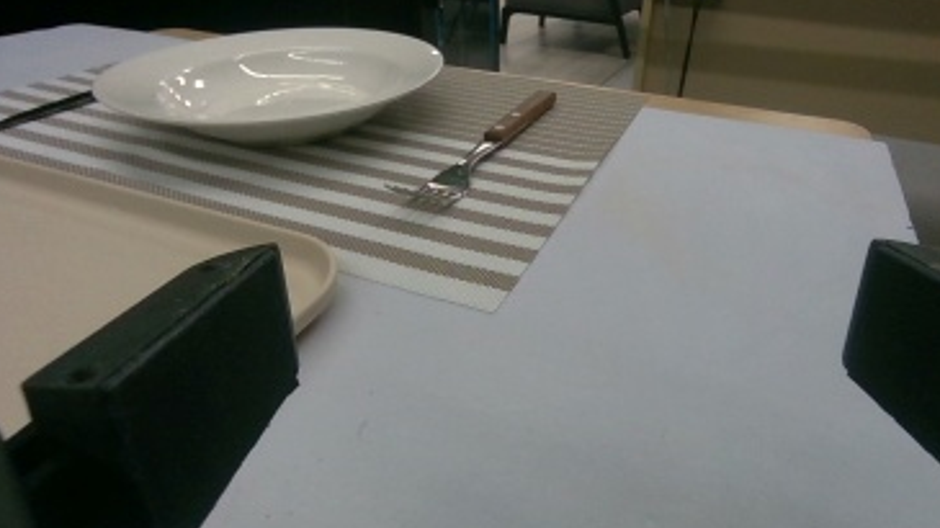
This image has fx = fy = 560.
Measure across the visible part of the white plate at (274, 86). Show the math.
Actual size ≈ 18.9 cm
Edge pixels: (105, 104), (438, 71)
Apparent size = √((438 − 105)² + (104 − 71)²) = 335 px
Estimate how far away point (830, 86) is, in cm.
140.0
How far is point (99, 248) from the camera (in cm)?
24.7
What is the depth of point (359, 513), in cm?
15.0
